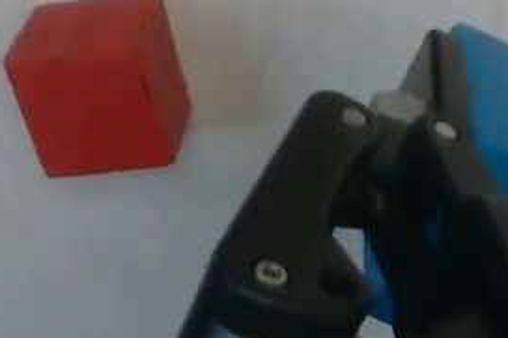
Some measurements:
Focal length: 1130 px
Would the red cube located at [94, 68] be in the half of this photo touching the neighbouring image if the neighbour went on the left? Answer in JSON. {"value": "yes"}
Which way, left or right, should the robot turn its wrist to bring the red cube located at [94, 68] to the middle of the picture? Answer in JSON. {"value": "left"}
